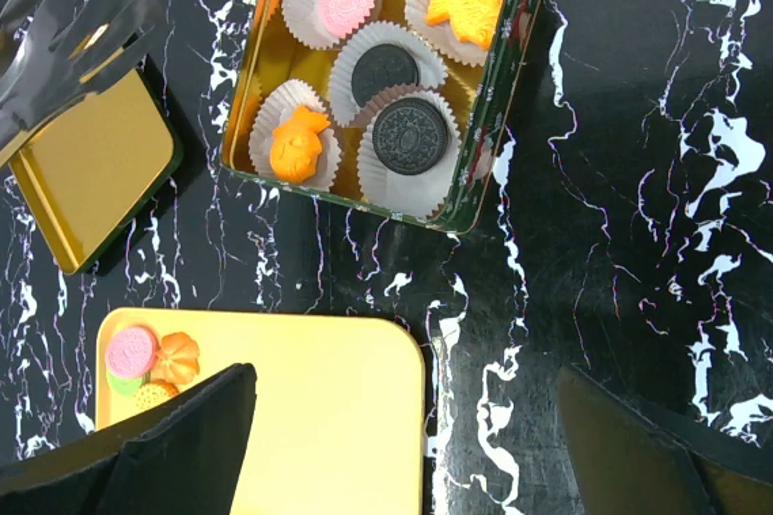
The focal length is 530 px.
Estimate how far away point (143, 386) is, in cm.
43.8
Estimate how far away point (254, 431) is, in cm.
40.7
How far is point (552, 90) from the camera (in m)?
0.319
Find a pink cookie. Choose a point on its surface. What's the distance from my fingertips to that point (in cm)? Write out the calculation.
Where the fingertips would meet: pixel (403, 377), depth ~ 14.9 cm
Pink cookie: pixel (131, 349), depth ~ 44.1 cm
Ahead = object depth - fingertip depth = 44.1 - 14.9 = 29.2 cm
Right of the fingertips ~ -23.1 cm
Down from the fingertips ~ 1.6 cm
Distance = sqrt(ahead**2 + right**2 + down**2) = sqrt(29.2**2 + (-23.1)**2 + 1.6**2) = 37.3 cm
